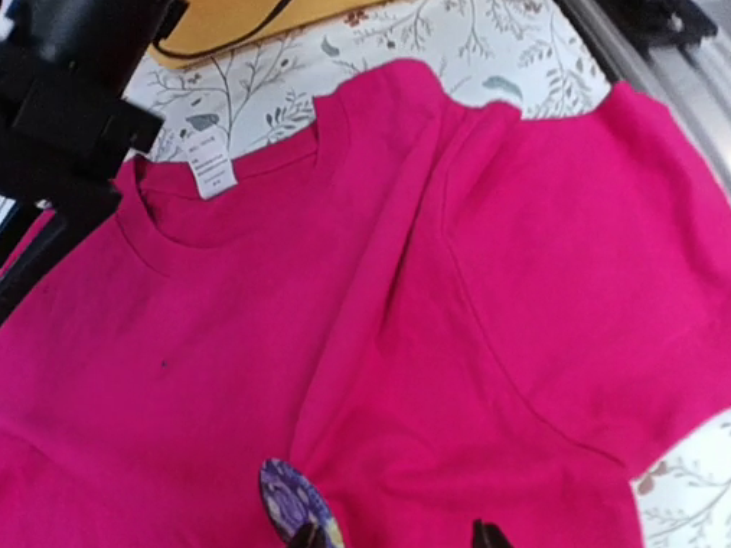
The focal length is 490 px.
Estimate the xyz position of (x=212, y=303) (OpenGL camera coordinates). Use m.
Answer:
(-0.078, -0.015, -0.244)

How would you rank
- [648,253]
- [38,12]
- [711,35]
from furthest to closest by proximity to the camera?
[711,35] > [648,253] > [38,12]

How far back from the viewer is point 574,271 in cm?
20.1

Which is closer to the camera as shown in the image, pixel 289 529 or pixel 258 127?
pixel 289 529

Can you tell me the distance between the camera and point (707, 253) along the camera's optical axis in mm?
183

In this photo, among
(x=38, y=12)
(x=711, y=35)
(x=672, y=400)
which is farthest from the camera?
(x=711, y=35)

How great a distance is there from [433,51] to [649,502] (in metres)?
0.281

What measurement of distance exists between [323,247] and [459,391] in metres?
0.097

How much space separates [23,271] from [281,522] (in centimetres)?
12.6

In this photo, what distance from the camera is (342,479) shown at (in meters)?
0.186

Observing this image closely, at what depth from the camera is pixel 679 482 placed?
152mm

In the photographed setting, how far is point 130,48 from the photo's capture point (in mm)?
139

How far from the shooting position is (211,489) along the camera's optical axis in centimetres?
19.9

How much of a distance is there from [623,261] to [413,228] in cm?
9.6

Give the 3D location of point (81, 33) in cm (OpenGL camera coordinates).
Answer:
(-8.9, 7.4, -12.3)

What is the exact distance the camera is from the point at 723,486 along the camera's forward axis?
0.145 m

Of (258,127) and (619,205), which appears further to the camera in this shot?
(258,127)

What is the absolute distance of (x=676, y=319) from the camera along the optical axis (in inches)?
7.01

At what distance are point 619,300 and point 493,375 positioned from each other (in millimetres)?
64

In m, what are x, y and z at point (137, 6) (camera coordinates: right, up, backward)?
(-0.075, 0.086, -0.132)

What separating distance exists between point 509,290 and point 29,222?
0.690 feet

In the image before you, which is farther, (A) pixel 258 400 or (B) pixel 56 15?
(A) pixel 258 400

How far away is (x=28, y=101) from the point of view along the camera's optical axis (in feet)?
0.359
